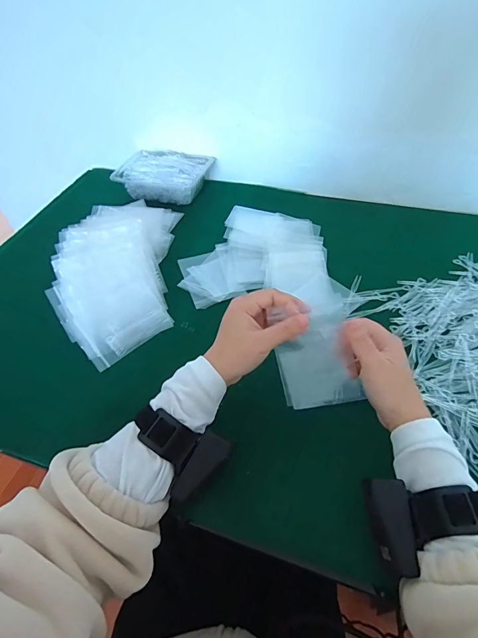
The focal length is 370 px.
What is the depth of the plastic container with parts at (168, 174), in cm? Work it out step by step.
Endpoints: (112, 173), (202, 185)
True span ≈ 18.3 cm
Apparent span = √((202 − 112)² + (185 − 173)²) = 91 px
Distance = focal length × true span / apparent span = 370 × 18.3 / 91 = 74.4 cm
